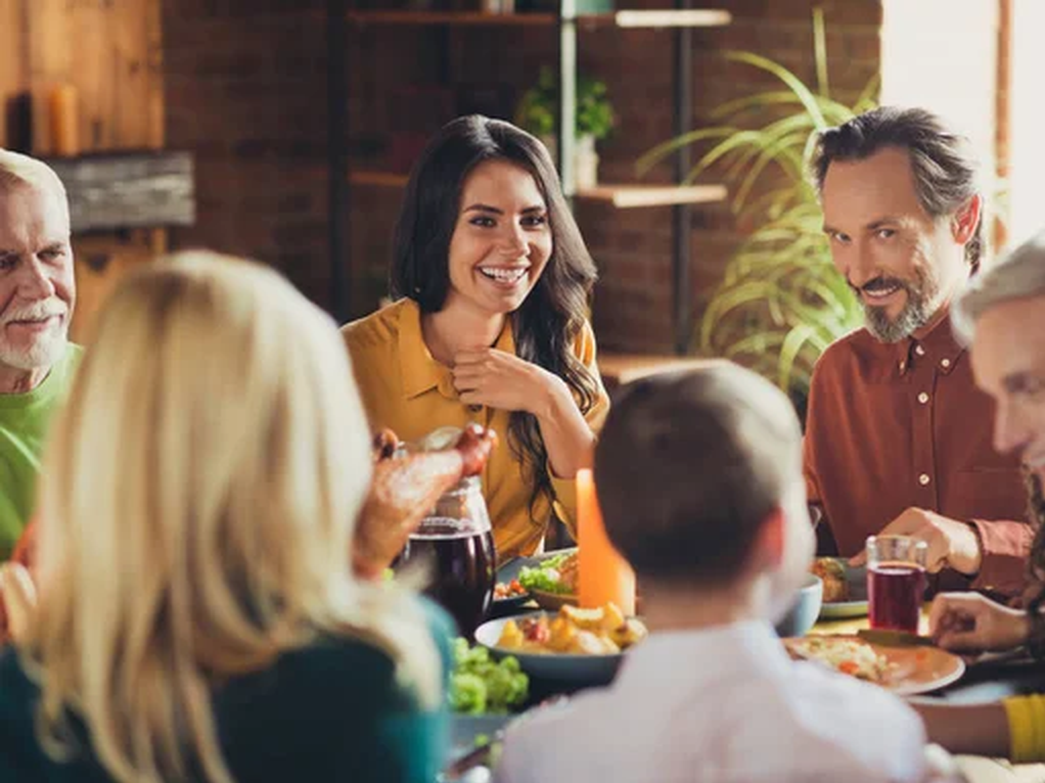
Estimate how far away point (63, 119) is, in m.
4.738
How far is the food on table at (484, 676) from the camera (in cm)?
189.8
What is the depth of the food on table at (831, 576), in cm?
233.2
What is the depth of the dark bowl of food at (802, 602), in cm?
214.6
